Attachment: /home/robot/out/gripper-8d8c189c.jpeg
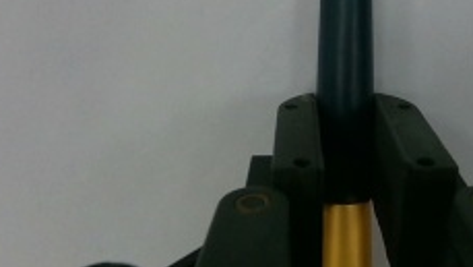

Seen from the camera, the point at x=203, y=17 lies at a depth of 105 mm.
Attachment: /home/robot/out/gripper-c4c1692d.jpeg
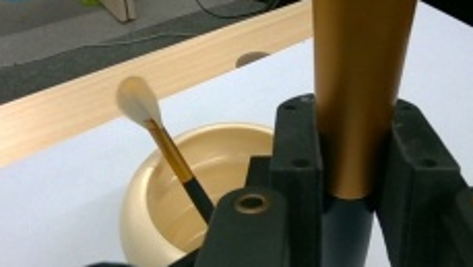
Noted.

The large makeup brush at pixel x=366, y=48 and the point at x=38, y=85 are 1557 mm apart.
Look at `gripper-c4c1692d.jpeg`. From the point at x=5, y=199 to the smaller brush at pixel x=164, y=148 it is 173 mm.
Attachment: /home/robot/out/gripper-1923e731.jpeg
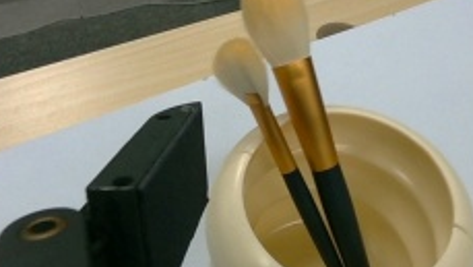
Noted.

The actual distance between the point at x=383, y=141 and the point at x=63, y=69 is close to 292 mm.
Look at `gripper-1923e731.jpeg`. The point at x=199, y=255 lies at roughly 255 mm from the camera.
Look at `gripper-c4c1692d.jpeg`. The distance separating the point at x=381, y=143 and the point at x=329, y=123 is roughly 11 mm.
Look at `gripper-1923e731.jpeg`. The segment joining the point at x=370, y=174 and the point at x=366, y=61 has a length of 189 mm.
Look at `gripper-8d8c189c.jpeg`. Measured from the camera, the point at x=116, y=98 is 115 mm away.
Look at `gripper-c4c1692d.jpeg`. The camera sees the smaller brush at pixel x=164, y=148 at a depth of 218 mm.
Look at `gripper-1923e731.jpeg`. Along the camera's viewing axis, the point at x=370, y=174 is 202 mm out.
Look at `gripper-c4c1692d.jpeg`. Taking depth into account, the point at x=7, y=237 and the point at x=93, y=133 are 98 mm apart.
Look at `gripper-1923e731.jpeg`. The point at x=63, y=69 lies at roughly 390 mm from the camera.
